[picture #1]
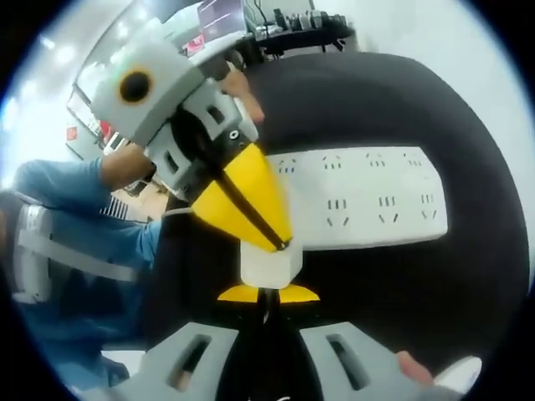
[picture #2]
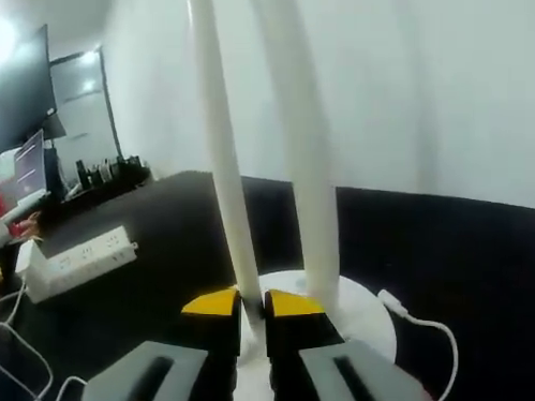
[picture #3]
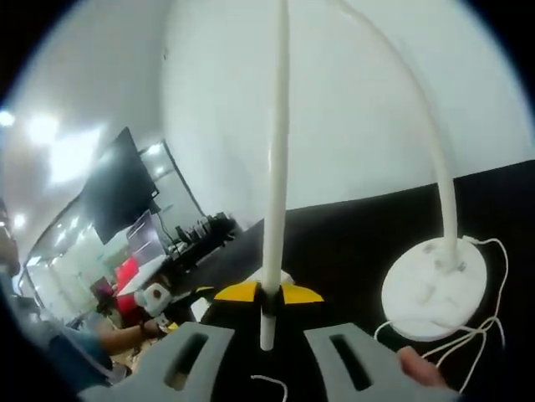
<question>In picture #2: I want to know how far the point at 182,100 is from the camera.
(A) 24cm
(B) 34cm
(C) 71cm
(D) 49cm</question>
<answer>C</answer>
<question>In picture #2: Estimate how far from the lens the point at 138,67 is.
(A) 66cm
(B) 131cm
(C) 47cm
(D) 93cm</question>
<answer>D</answer>
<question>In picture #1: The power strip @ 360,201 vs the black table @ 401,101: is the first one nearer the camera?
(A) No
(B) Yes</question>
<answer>B</answer>
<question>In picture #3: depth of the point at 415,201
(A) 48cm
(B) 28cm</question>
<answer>B</answer>
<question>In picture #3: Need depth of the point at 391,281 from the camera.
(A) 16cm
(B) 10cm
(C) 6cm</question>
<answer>A</answer>
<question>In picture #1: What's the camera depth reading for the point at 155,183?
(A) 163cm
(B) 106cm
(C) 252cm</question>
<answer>B</answer>
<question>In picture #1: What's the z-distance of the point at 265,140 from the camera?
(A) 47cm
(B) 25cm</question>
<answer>B</answer>
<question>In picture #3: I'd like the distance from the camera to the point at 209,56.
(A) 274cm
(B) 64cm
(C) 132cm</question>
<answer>B</answer>
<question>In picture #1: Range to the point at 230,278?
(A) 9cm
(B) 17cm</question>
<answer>B</answer>
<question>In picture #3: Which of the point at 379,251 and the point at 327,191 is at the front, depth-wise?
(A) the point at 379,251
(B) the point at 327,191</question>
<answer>A</answer>
